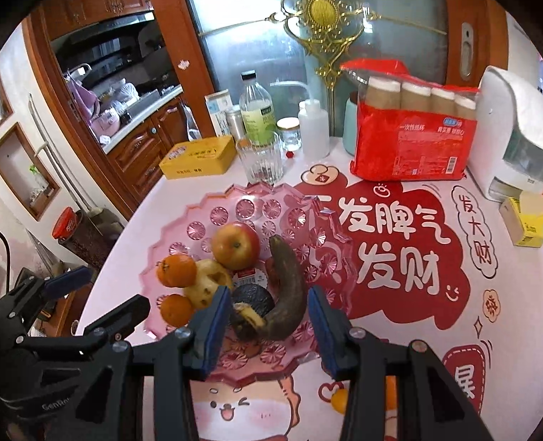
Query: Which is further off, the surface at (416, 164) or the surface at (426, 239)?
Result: The surface at (416, 164) is the more distant one.
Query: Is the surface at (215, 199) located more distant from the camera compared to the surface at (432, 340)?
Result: yes
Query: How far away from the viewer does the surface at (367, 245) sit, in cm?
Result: About 30.5 cm from the camera.
